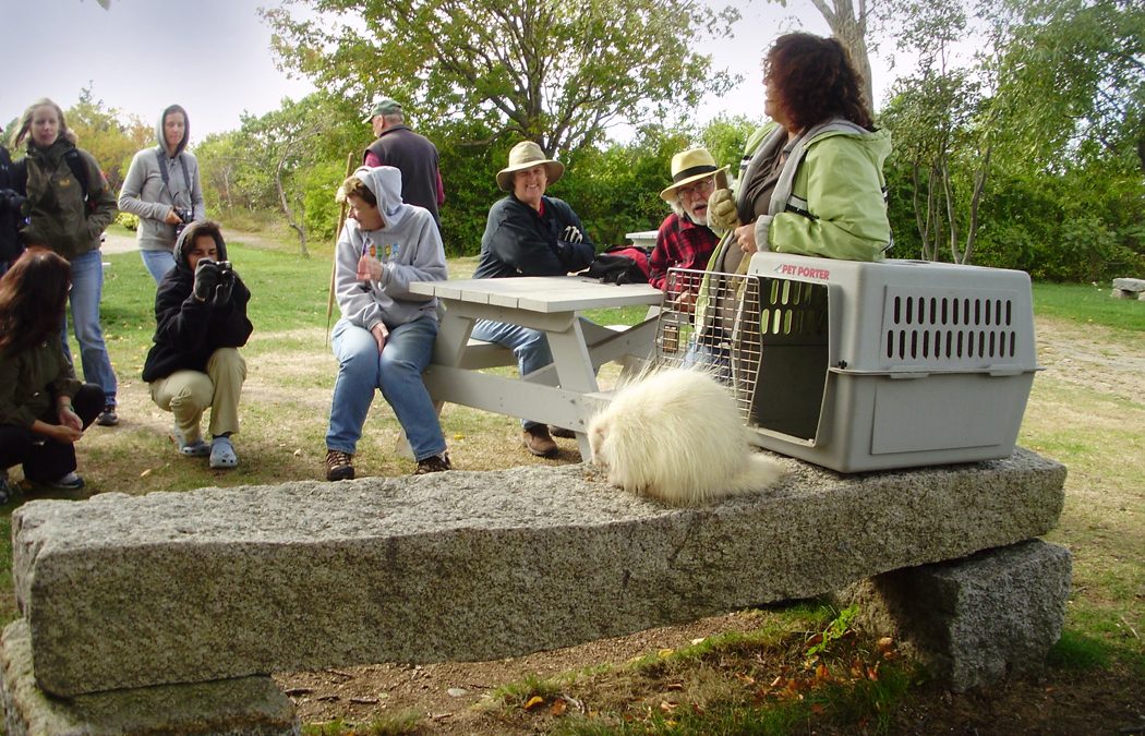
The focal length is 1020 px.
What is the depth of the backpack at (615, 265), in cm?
519.1
